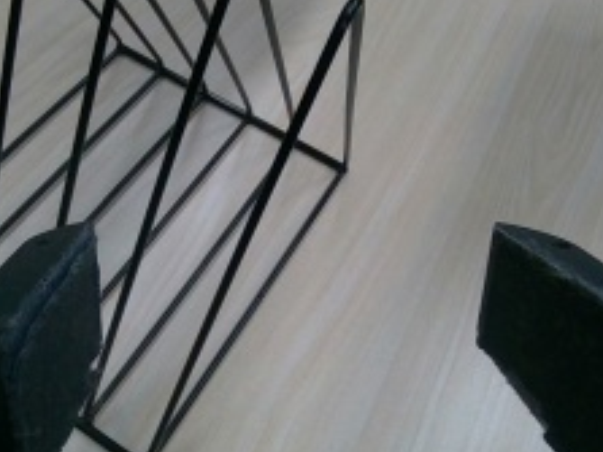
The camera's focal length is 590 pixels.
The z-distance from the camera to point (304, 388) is 0.28m.
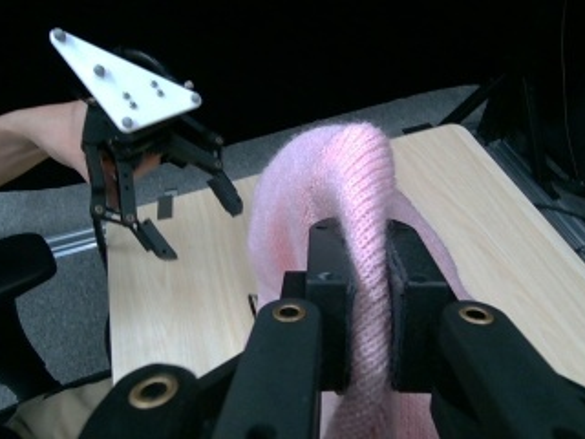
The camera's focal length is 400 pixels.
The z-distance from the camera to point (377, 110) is 1.65m.
